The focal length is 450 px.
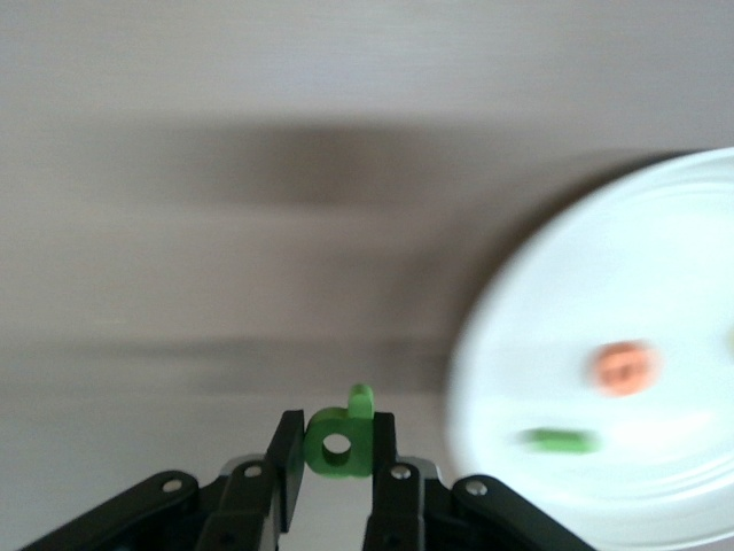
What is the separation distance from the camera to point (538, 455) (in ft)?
0.731

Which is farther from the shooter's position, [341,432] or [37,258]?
[37,258]

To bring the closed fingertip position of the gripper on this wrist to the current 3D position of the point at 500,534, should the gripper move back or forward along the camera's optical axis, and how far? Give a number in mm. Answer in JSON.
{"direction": "back", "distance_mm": 69}

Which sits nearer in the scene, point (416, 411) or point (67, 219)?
point (67, 219)

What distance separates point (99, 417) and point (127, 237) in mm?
101

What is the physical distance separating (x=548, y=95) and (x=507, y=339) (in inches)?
3.99

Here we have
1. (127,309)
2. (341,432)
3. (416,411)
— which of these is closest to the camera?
(341,432)

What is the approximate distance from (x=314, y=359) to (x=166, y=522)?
11.3 centimetres

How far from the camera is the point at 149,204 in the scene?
0.184 metres

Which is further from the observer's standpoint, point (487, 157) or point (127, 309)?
point (127, 309)

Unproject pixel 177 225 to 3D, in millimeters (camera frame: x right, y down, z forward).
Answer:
(-82, -22, 187)

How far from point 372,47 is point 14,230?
167mm

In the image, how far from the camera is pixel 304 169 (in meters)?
0.179

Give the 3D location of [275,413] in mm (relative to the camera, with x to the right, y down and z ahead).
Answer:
(-47, 69, 223)

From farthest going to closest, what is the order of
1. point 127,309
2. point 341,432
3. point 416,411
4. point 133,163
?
point 416,411 > point 127,309 > point 133,163 > point 341,432

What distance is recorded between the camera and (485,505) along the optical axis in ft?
0.336

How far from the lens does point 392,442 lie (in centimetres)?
13.7

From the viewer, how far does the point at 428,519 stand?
0.345ft

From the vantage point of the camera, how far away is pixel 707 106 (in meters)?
0.171

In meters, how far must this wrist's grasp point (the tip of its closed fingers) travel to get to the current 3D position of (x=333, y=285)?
0.066

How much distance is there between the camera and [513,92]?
169mm

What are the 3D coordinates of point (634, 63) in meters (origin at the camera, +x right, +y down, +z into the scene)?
(0.100, -0.080, 0.165)

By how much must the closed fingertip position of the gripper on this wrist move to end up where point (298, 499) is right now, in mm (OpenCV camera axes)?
(-29, 63, 80)

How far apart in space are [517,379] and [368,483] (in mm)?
100

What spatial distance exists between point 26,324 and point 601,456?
289mm

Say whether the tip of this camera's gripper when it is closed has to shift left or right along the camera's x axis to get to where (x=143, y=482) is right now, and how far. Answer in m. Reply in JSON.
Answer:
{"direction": "left", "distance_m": 0.046}

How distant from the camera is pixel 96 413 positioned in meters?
0.222
